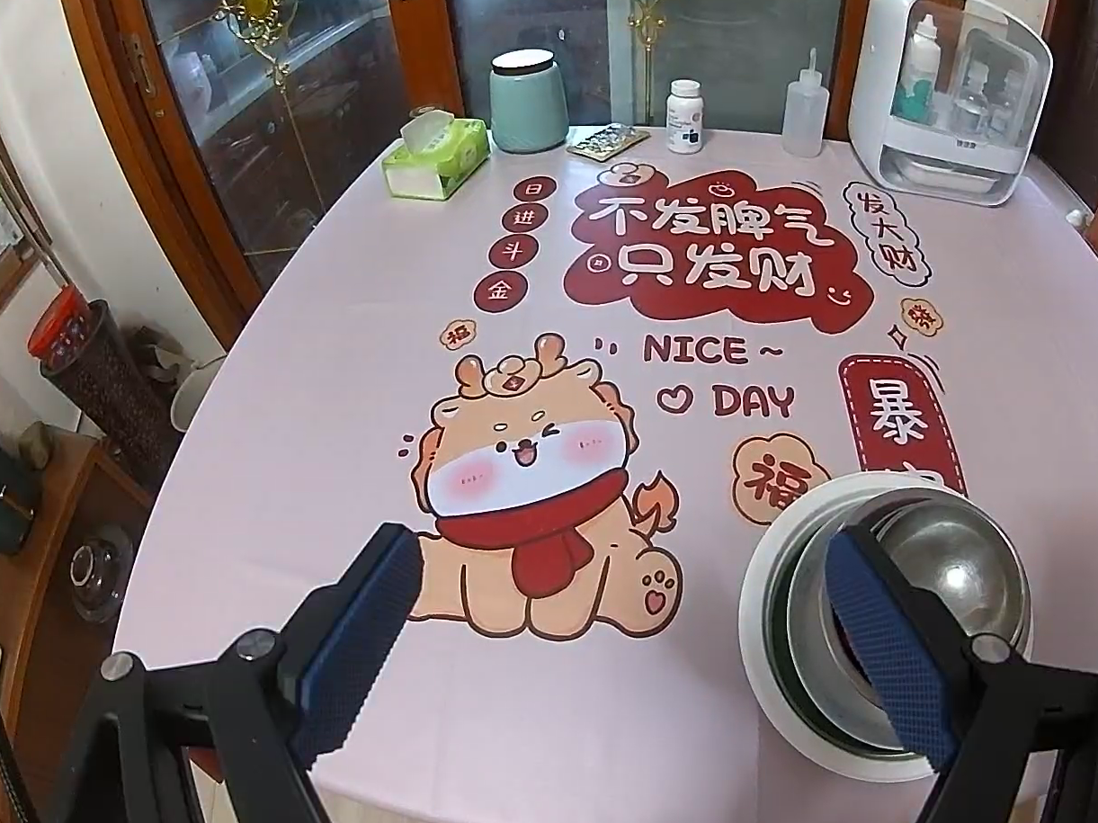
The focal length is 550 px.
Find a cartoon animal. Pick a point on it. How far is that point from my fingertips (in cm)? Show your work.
Where the fingertips would meet: at (616, 526), depth ≈ 13.1 cm
Cartoon animal: at (543, 545), depth ≈ 37.8 cm
Ahead = object depth - fingertip depth = 37.8 - 13.1 = 24.7 cm
Right of the fingertips ≈ -5.2 cm
Down from the fingertips ≈ 8.0 cm
Straight-line distance = √(ahead² + right² + down²) = √(24.7² + (-5.2)² + 8.0²) = 26.5 cm
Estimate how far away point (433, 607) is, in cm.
34.7
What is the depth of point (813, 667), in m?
0.28
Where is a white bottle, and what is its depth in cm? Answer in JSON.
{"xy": [803, 123], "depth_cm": 70.2}
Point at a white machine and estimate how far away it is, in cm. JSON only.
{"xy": [953, 78], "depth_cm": 56.5}
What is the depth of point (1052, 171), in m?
2.32
